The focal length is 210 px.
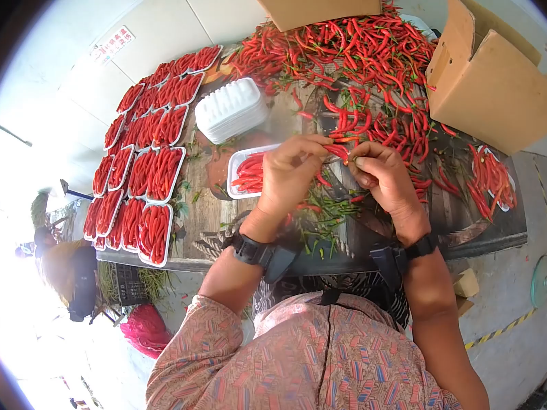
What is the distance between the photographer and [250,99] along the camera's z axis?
0.353 metres

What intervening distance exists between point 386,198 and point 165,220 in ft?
1.330

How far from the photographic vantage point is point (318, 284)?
0.496 meters

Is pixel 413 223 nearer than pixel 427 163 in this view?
Yes

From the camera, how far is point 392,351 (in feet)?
0.573

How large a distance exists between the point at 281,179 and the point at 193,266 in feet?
0.841

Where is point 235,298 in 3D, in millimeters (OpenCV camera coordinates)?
(-61, 145, 302)

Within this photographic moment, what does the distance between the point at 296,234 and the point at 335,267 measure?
0.270 feet

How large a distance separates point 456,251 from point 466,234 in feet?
0.130

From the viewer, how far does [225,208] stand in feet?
1.269

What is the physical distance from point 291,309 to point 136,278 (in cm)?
127.6

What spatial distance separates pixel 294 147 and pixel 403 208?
0.541 feet

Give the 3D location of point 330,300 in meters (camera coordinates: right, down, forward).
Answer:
(0.104, 0.178, 0.351)

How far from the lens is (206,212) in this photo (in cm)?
39.7

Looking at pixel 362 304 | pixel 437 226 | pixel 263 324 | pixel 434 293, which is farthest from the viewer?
pixel 263 324

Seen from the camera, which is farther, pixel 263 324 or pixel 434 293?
pixel 263 324

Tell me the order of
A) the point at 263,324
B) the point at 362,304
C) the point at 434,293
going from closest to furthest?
the point at 434,293 < the point at 362,304 < the point at 263,324

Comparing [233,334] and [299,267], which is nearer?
[233,334]

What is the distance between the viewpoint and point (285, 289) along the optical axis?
460mm

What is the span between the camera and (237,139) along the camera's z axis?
416 millimetres

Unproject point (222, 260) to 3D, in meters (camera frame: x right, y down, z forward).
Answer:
(-0.077, 0.082, 0.303)

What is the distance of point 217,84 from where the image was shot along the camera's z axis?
1.572 feet

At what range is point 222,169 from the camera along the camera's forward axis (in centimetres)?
40.8
